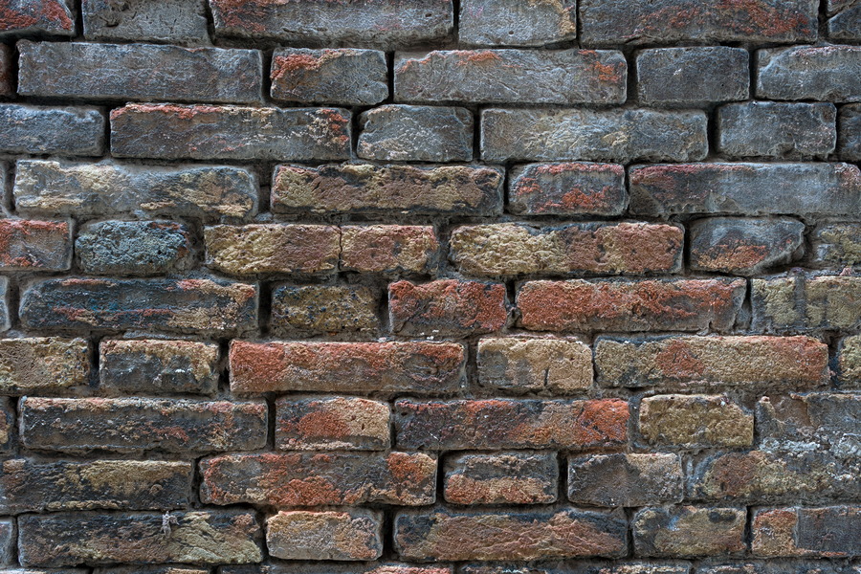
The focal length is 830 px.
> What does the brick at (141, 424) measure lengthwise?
22.5 centimetres.
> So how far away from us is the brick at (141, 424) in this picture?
77.2 centimetres.
